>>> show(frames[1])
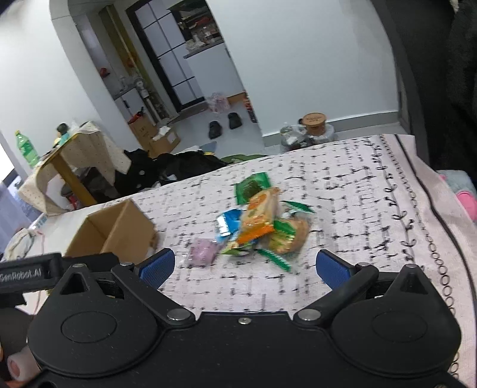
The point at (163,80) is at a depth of 9 feet.
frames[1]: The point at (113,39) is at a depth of 7 feet.
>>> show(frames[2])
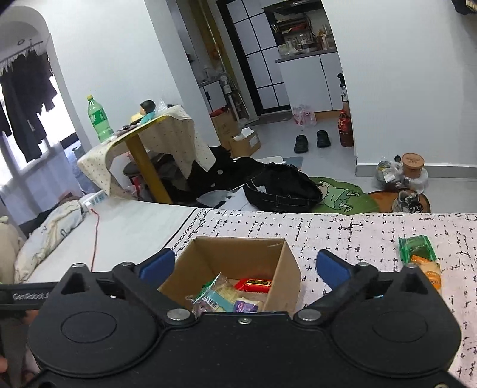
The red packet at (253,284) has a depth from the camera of 1 foot.
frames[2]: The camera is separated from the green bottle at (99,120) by 3 feet.
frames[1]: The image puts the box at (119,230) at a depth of 1 foot.
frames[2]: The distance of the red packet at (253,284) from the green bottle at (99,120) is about 3 feet.
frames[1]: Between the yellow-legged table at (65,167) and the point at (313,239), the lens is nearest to the point at (313,239).
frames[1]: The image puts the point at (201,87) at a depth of 8 feet.
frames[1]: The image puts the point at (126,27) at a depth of 7 feet.
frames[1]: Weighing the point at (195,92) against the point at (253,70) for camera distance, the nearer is the point at (253,70).
